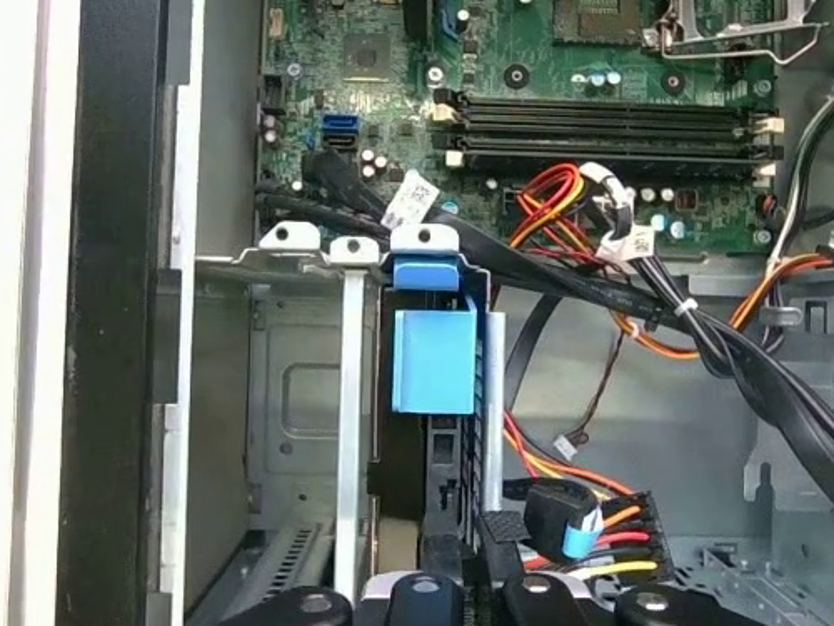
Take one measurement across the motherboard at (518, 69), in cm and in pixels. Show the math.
Real span ≈ 24.2 cm
Edge pixels: (264, 69), (774, 69)
Span in the image = 774 - 264 = 510 px
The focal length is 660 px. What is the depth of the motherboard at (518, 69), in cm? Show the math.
Depth = focal length · real span / span in the image = 660 · 24.2 / 510 = 31.3 cm
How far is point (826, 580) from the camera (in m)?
0.272
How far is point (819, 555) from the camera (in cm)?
27.7
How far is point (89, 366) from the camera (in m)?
0.150
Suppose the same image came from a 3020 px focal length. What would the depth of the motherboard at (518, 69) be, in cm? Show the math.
Depth = focal length · real span / span in the image = 3020 · 24.2 / 510 = 143.3 cm
